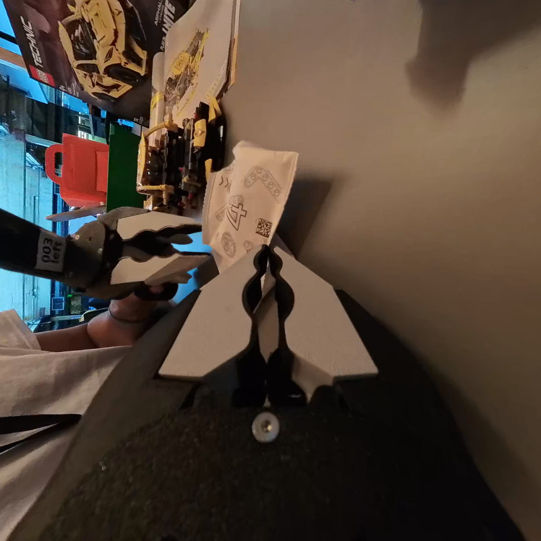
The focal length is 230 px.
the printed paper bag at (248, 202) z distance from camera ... 151 millimeters
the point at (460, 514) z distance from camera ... 38 millimeters
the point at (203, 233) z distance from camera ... 197 millimeters
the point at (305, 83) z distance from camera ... 149 millimeters
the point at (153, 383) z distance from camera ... 62 millimeters
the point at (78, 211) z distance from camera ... 1052 millimeters
